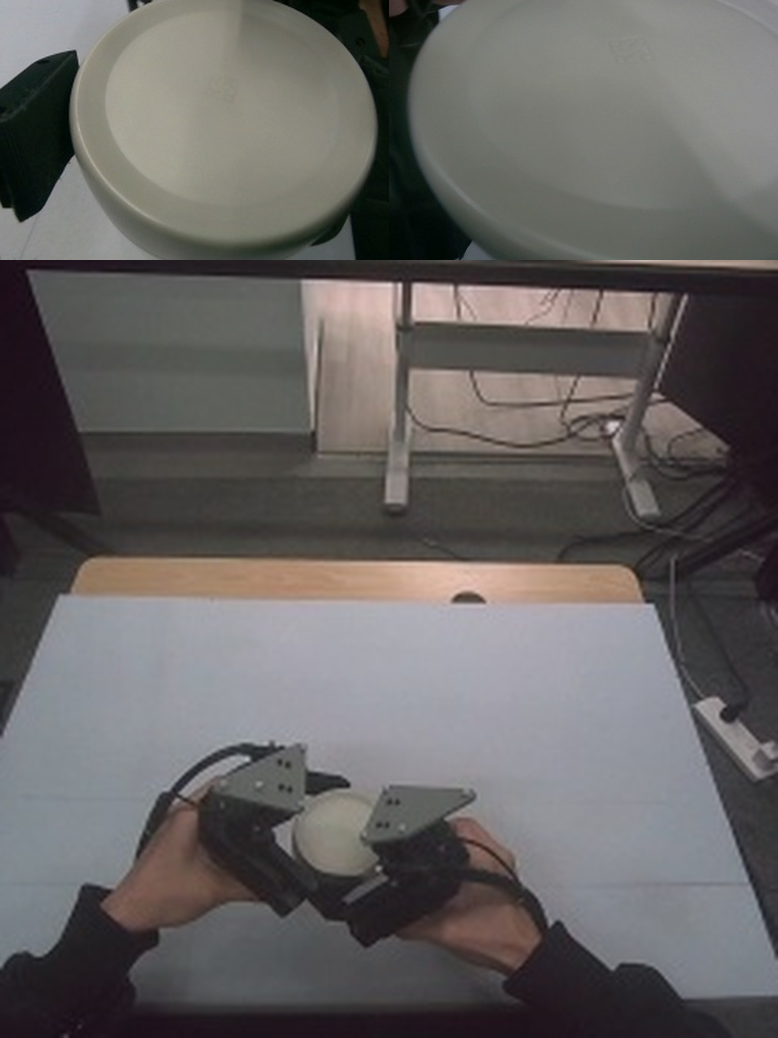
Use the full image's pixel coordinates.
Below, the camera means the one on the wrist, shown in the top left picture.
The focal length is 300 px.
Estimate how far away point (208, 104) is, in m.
0.08
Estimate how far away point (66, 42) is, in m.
0.27
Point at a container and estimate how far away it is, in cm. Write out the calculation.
Pixel: (223, 121)
Edges: (70, 125), (377, 125)
Size in the image = 377 − 70 = 307 px
True size ≈ 8.0 cm
Depth = focal length × true size ÷ size in the image = 300 × 8.0 ÷ 307 = 7.8 cm
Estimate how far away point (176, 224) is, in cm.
6.3
